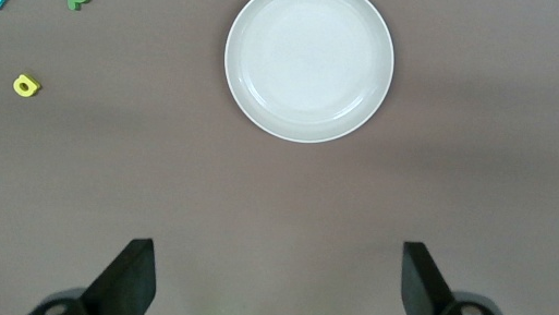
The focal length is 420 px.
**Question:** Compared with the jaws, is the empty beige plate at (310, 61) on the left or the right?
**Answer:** It's right for the empty beige plate at (310, 61).

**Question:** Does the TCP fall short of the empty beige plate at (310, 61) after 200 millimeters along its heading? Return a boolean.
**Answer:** True

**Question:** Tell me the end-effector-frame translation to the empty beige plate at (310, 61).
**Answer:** You'd move 14 millimeters right, 62 millimeters up and 361 millimeters forward.

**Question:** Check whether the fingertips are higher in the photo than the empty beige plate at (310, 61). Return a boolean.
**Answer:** False.

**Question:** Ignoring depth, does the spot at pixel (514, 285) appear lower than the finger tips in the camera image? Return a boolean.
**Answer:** True.

